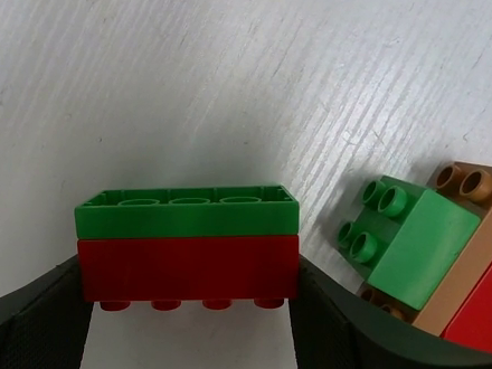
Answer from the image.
Query: Jaw opening for the green brick seen at (408,235)?
(A) 1.7 cm
(B) 5.6 cm
(C) 3.1 cm
Result: C
